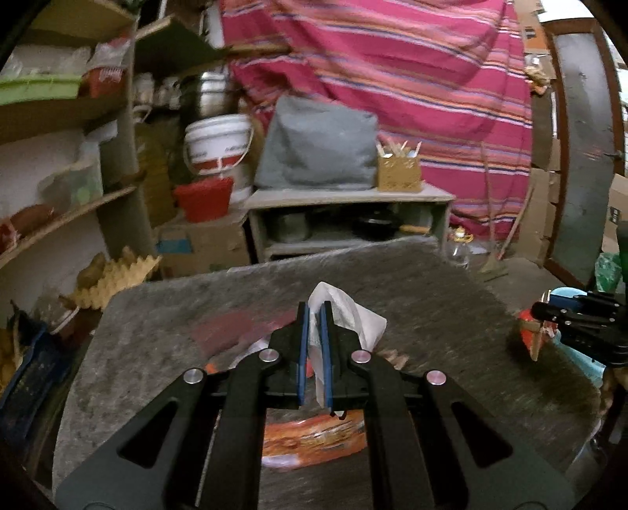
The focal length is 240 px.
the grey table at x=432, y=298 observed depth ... 35.9 cm.
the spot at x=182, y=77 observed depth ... 87.7 cm.
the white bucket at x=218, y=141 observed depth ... 84.7 cm.
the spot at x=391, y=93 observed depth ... 95.8 cm.
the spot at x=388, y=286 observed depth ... 40.4 cm.
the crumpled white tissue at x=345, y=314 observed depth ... 13.6 cm.
